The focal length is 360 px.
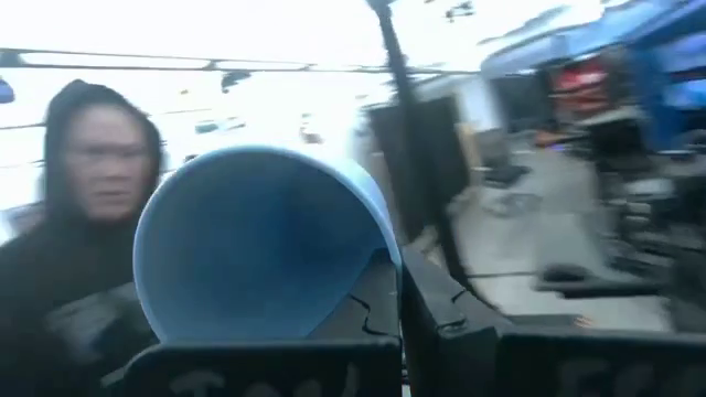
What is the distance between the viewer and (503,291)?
9.349 feet

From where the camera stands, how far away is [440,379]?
6.3 centimetres

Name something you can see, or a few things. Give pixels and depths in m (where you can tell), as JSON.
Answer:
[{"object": "person", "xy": [95, 210], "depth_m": 0.565}, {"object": "wall", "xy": [380, 248]}]

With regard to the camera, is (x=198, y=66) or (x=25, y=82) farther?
(x=198, y=66)

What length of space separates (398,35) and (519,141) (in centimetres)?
434.8

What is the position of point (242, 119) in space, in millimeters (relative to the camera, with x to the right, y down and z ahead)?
(-1195, -865, 3812)

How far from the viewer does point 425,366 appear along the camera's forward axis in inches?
2.81

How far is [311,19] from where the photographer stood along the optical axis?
4071 millimetres

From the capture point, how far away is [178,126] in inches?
138.59

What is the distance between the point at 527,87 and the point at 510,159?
899 millimetres

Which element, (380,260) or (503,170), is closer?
(380,260)

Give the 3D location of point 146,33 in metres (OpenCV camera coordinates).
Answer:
(-1.944, -1.563, 3.311)

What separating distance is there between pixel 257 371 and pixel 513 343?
0.03 metres

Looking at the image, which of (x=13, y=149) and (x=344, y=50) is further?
(x=344, y=50)

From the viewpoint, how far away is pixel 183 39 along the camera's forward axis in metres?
3.47

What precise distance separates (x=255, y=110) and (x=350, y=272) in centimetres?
400.2

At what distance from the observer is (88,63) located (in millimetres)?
3134

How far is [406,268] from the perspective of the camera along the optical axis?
90 mm
